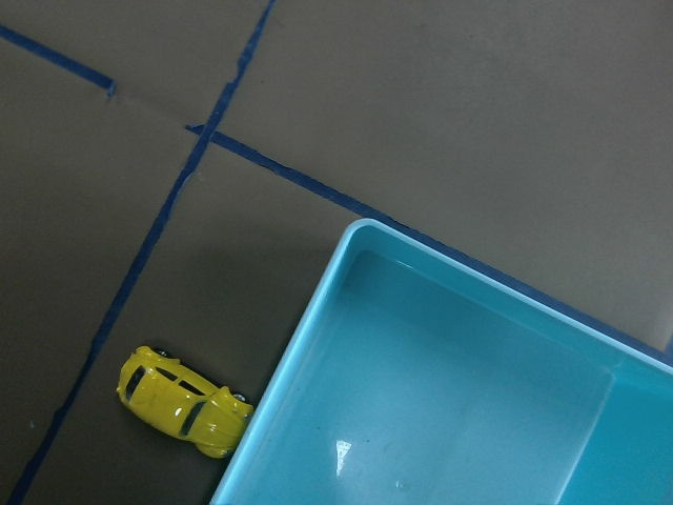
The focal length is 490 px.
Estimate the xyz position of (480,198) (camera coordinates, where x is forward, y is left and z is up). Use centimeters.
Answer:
(38.8, -11.3, 4.2)

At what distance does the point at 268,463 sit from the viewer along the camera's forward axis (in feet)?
1.248

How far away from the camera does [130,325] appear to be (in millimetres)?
392

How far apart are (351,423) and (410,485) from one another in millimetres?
65

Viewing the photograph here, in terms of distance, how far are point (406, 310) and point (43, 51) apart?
372 millimetres

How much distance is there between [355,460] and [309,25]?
0.351m

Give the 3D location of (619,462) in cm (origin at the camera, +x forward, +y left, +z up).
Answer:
(36.4, -21.2, -15.9)

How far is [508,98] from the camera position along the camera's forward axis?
1.284 ft

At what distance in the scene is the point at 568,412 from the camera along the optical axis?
376 millimetres

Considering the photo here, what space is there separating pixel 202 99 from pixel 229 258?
0.435 ft

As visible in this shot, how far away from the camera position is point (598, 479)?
1.205 ft

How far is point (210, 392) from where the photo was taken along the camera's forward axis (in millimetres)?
364

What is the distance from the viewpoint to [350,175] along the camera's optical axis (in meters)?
0.392

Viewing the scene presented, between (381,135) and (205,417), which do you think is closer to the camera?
(205,417)

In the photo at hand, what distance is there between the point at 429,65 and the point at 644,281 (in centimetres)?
24.1

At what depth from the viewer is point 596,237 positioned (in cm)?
38.3

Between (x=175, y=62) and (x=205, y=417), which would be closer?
(x=205, y=417)

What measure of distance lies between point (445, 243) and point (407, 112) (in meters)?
0.111

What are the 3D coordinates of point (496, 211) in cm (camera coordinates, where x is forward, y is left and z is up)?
(38.7, -12.7, 3.1)

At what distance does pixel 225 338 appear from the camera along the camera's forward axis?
0.388 m
